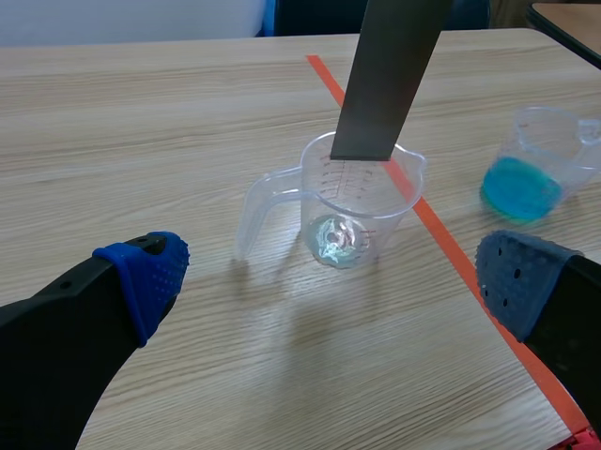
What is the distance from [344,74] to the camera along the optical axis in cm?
52.5

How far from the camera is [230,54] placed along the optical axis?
51.3 centimetres

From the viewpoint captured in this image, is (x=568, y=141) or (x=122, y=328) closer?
(x=122, y=328)

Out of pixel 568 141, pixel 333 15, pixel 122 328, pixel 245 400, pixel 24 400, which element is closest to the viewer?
pixel 24 400

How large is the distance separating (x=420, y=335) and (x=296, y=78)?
37.3 centimetres

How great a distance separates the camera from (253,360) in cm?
26.3

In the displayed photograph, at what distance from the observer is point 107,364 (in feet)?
0.272

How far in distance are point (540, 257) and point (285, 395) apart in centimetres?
21.0

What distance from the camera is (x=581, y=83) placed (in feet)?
2.019

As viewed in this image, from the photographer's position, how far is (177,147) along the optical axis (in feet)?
1.262

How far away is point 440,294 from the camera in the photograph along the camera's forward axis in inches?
12.51

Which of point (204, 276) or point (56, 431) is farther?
point (204, 276)

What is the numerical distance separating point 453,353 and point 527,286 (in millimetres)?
226

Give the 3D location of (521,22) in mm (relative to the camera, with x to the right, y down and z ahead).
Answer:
(498, -480, 832)

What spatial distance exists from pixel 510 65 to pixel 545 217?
0.364m

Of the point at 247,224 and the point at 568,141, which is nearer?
the point at 247,224

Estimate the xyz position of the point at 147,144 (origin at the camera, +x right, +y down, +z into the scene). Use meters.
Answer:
(-0.161, -0.091, 0.380)

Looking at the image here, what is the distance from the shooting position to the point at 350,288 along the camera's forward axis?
0.310 meters

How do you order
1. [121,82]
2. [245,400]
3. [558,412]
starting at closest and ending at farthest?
[245,400] → [558,412] → [121,82]

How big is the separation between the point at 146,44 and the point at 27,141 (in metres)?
0.227

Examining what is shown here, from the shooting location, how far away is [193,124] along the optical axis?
1.348ft

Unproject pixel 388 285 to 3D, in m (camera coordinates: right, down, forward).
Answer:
(0.073, 0.045, 0.316)

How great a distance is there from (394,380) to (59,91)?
459mm
